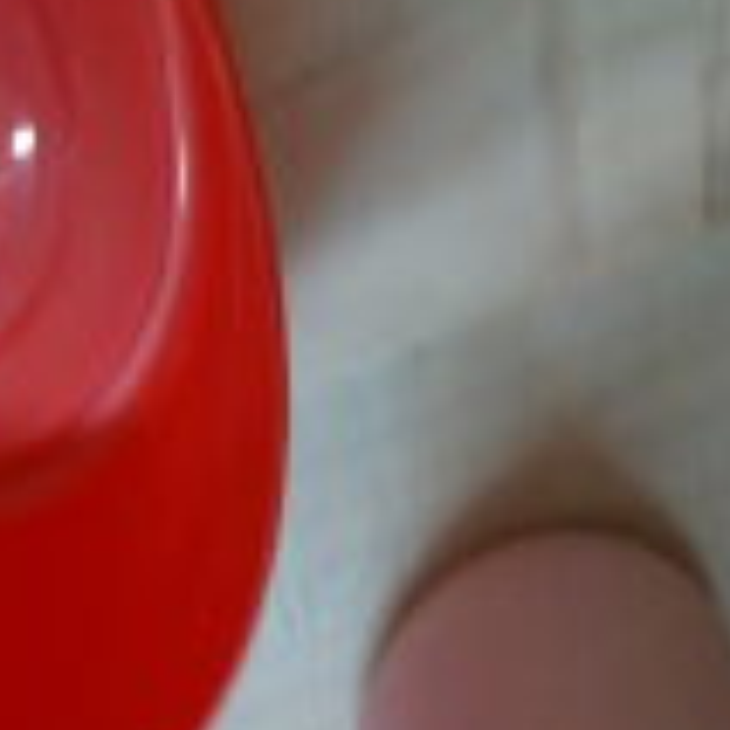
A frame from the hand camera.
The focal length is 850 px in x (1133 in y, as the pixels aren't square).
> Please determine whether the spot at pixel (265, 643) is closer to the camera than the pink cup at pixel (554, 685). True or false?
False.
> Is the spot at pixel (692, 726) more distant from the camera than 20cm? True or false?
False.
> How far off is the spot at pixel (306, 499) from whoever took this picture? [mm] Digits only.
135
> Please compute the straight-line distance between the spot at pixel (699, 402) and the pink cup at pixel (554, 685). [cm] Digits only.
4.0
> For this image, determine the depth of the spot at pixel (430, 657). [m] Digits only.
0.132
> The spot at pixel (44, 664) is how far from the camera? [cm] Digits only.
10.8
